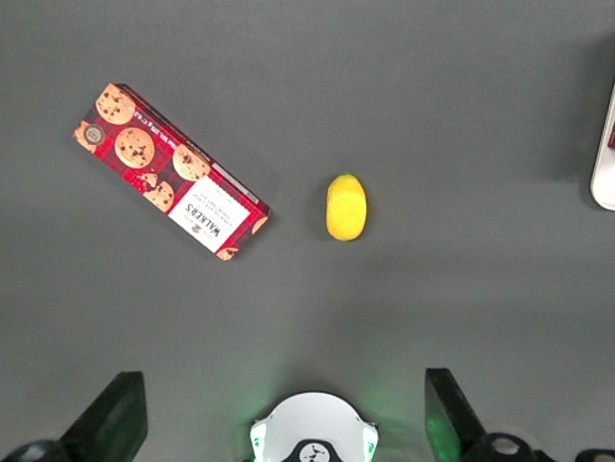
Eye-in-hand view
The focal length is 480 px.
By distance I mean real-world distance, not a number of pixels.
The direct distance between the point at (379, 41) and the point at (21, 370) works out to 67 centimeters.
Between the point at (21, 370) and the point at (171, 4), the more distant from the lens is the point at (21, 370).
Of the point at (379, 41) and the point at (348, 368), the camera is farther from the point at (348, 368).
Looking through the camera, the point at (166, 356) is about 69 centimeters away.
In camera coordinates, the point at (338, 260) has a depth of 63 centimeters.
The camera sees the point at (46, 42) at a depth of 55 centimeters.
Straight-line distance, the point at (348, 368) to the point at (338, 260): 17 centimeters.
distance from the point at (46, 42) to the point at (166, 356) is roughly 43 centimeters
